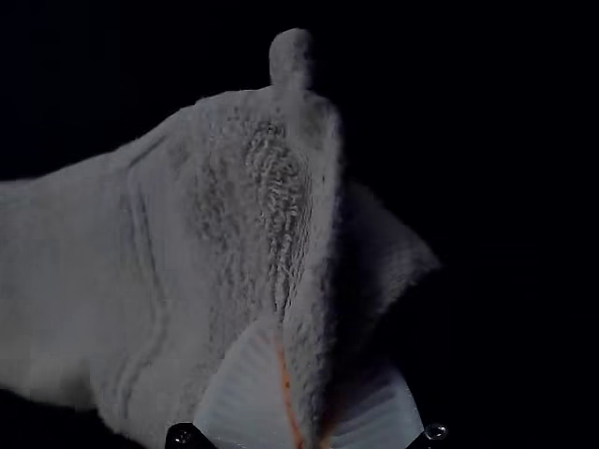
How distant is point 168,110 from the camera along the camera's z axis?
0.240 m
